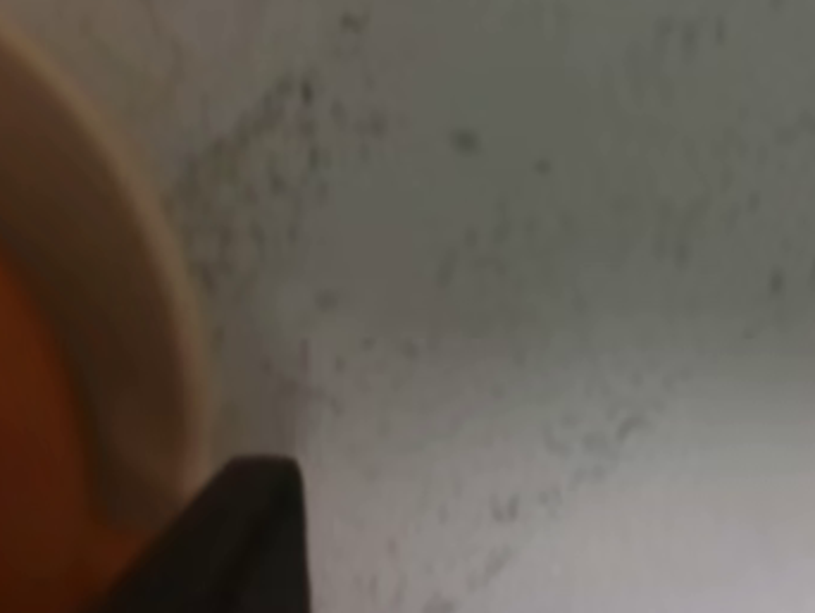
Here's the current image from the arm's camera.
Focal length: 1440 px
To grab the beige coaster near (127, 242), do I steer left or right? -> left
Tell me the along-axis distance from the gripper's tips to the beige coaster near (127, 242). Measure in m. Just the number. -> 0.058
